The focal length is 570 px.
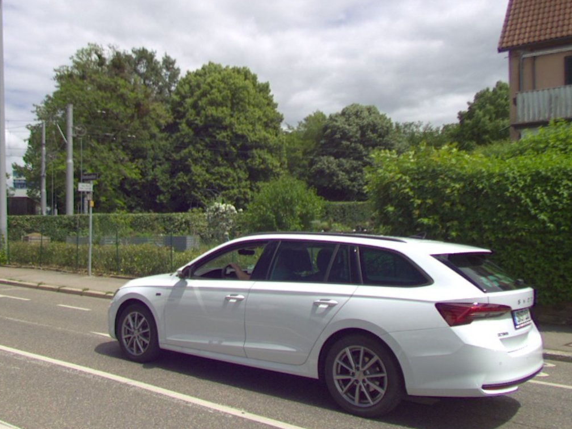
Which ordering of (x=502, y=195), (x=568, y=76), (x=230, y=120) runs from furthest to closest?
(x=230, y=120)
(x=568, y=76)
(x=502, y=195)

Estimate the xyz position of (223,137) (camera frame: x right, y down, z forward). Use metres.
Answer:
(-5.55, -6.55, 49.66)

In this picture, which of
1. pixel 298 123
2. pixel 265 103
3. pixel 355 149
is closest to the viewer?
pixel 265 103

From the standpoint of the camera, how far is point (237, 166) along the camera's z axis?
50.9 m

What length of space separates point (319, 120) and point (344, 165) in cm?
912

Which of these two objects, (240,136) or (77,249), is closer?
(77,249)

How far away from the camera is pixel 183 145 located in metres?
52.6

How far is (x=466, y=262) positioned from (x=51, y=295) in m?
10.9

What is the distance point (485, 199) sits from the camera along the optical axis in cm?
958

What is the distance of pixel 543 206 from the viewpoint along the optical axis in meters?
9.17

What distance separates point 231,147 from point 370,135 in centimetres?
2284

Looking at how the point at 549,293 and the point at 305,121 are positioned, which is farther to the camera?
the point at 305,121

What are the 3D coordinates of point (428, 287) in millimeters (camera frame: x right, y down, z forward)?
(1048, 528, 4467)

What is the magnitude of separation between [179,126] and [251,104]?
8050 millimetres

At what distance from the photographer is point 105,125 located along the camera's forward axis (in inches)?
1817

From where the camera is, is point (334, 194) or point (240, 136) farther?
point (334, 194)

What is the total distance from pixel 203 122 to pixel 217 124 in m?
1.31

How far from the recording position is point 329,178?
70.8 m

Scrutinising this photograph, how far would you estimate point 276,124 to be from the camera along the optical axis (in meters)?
58.0

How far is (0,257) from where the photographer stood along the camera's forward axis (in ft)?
61.7

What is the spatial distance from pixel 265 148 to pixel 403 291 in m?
48.9

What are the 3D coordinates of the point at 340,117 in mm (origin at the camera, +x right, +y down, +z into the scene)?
(6663, -11878, 73170)

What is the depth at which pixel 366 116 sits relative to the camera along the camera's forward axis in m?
71.4
